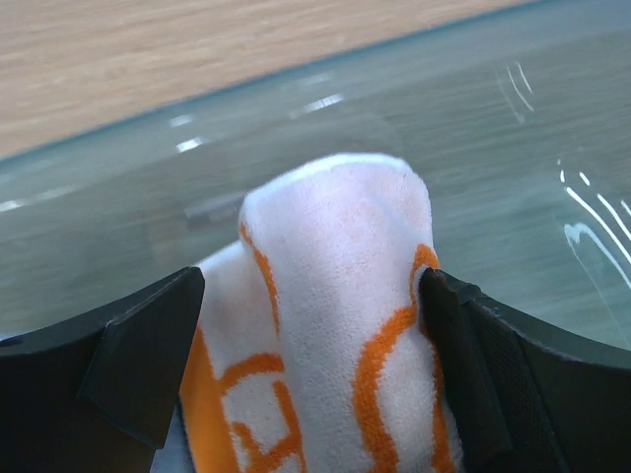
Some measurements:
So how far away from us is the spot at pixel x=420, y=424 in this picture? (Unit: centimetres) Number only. 11.2
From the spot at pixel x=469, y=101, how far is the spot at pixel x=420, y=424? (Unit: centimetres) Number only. 16.9
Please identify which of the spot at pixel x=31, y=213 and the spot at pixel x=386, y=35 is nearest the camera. spot at pixel x=31, y=213
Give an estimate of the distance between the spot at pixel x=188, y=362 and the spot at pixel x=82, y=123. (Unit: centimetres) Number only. 14.5
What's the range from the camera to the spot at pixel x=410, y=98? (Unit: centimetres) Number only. 21.0
